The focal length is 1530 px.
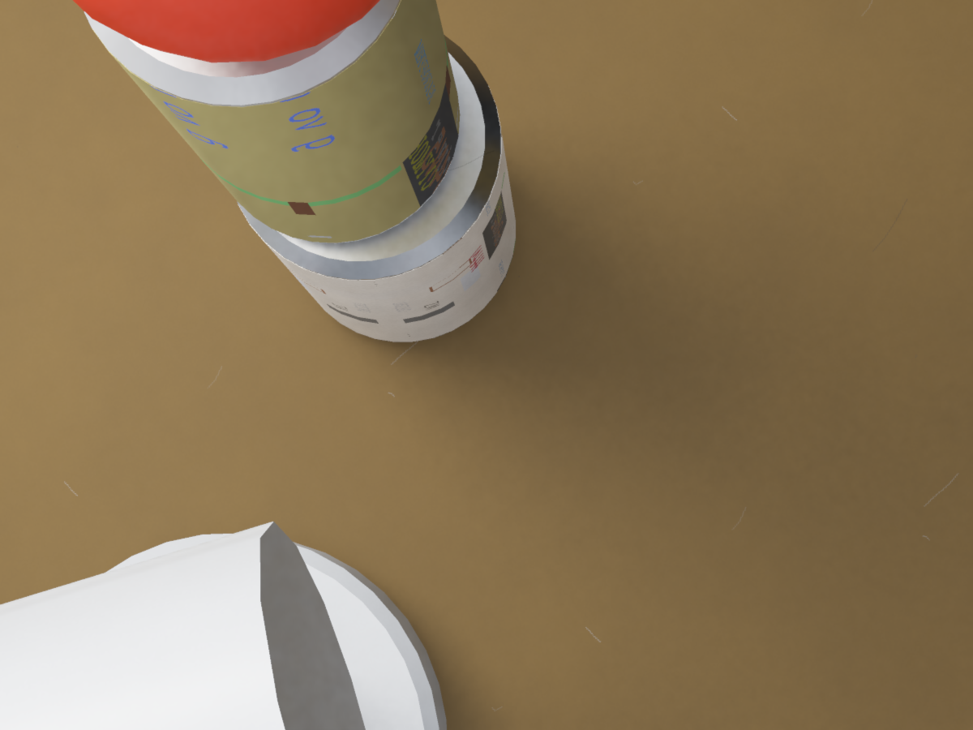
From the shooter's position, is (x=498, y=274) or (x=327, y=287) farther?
(x=498, y=274)

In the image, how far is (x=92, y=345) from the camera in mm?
515

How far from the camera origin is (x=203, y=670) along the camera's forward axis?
304 mm

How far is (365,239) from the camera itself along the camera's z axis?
402mm

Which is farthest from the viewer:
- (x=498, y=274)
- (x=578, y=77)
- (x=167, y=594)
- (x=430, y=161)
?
(x=578, y=77)

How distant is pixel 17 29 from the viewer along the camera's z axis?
0.533 metres

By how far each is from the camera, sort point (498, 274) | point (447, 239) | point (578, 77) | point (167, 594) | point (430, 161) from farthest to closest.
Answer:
point (578, 77) > point (498, 274) > point (447, 239) > point (430, 161) > point (167, 594)

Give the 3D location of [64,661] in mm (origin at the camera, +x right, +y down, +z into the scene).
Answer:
(-85, 60, 311)

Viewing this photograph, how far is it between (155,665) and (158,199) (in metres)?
0.248

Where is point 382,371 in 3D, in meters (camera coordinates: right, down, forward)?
(-0.034, 0.002, 0.508)

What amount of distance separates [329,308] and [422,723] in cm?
12.9

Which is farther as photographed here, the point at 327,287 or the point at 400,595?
the point at 400,595

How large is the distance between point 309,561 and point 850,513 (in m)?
0.173

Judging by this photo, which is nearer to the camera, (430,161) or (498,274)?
(430,161)

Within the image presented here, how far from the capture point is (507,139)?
0.517 meters

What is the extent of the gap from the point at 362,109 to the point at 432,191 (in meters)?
0.087

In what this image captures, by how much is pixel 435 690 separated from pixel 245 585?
167 mm

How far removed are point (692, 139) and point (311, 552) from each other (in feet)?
0.611

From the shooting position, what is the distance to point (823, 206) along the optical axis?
50.8cm

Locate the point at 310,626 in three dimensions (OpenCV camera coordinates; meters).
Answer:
(-0.041, 0.061, 0.359)

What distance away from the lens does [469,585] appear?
19.53 inches

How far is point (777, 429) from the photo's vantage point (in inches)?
19.60

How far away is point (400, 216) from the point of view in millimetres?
392
